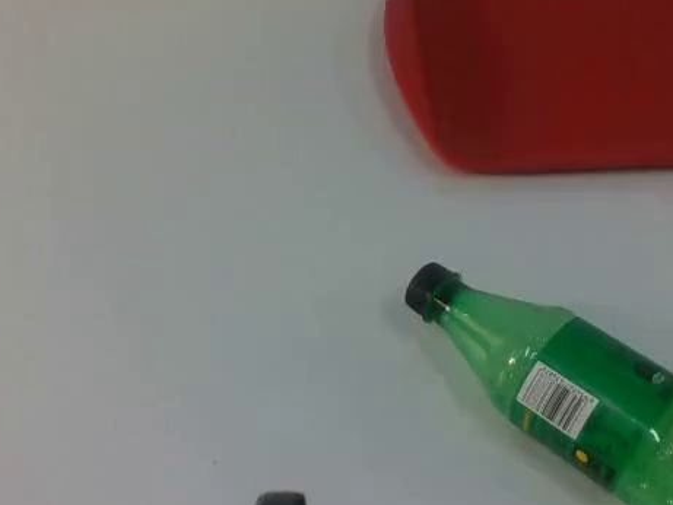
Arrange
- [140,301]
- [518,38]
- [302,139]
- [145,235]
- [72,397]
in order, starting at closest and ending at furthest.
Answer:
[72,397] → [140,301] → [145,235] → [302,139] → [518,38]

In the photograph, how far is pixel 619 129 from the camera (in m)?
0.614

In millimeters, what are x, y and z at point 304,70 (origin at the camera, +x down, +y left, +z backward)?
(-133, 24, -668)

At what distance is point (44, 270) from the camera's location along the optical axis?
1.741 feet

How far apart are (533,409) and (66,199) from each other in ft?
1.061

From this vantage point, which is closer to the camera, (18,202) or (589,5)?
(18,202)

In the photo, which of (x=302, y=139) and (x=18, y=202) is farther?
(x=302, y=139)

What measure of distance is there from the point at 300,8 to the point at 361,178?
0.673ft

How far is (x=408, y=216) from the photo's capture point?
563 mm

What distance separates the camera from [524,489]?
1.419 feet

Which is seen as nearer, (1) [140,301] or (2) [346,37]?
(1) [140,301]

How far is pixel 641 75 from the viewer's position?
0.655m

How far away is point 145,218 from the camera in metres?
0.562

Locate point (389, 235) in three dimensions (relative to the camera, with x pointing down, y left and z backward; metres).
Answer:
(-0.010, -0.032, -0.551)

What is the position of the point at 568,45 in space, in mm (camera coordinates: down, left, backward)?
(-153, -172, -681)

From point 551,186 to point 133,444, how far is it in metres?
0.309

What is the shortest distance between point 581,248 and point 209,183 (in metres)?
0.238

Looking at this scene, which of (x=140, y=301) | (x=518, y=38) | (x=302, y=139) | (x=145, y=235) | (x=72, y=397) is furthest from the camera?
(x=518, y=38)

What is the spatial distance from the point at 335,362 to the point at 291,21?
0.332m

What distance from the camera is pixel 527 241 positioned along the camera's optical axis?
0.548 m

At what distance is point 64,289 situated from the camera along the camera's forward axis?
1.709ft

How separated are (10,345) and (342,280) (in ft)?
0.619

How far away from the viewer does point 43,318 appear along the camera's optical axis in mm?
505
